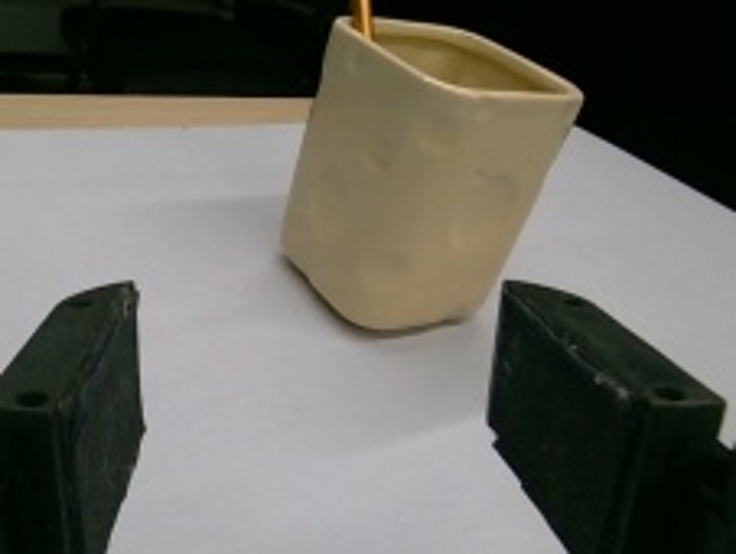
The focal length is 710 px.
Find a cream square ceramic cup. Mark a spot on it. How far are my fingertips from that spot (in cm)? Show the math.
Where the fingertips would meet: at (336, 348), depth ≈ 11.2 cm
Cream square ceramic cup: at (444, 115), depth ≈ 24.0 cm
Forward = object depth − fingertip depth = 24.0 − 11.2 = 12.8 cm
Right of the fingertips ≈ 4.8 cm
Down from the fingertips ≈ -7.7 cm
Total distance = √(forward² + right² + down²) = √(12.8² + 4.8² + (-7.7)²) = 15.7 cm
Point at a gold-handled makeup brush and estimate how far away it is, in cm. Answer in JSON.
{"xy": [363, 11], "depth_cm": 28.0}
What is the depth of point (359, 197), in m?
0.275
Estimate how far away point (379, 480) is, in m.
0.239
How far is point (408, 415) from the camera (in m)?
0.270
